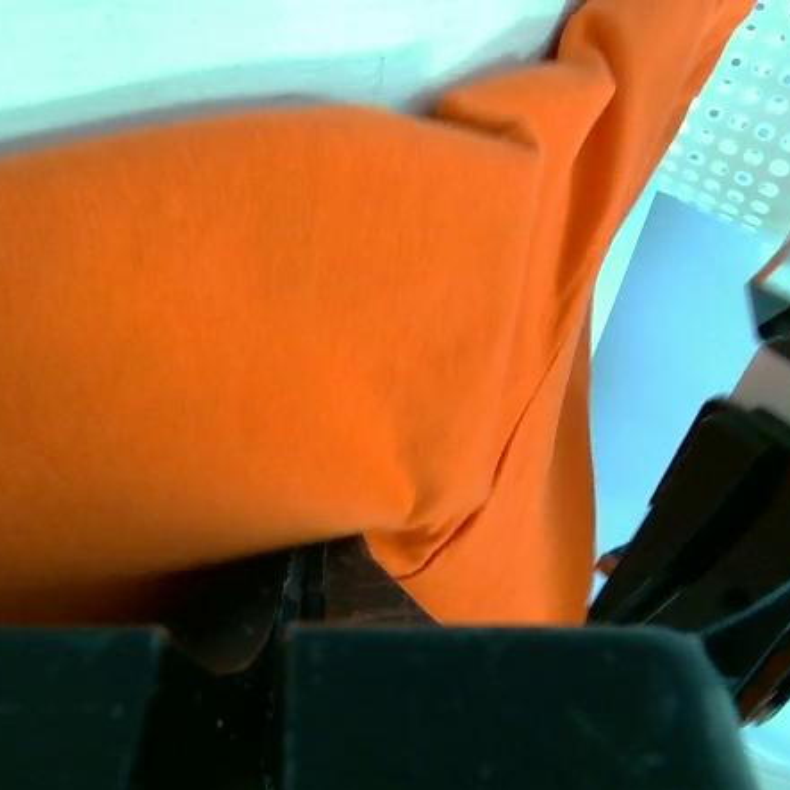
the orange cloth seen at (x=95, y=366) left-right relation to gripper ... Left
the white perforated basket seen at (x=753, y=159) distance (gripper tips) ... 32 centimetres
